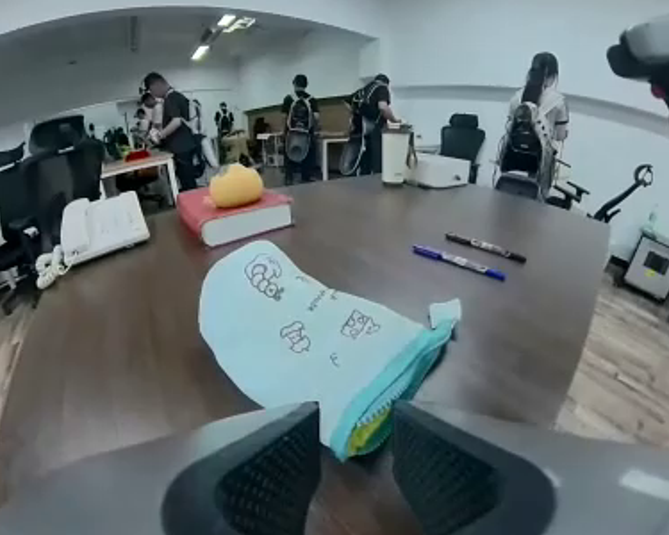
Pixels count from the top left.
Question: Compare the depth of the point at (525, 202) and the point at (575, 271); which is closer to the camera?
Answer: the point at (575, 271)

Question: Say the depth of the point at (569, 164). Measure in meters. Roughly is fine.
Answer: approx. 2.01m

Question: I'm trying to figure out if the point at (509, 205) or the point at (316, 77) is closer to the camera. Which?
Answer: the point at (509, 205)

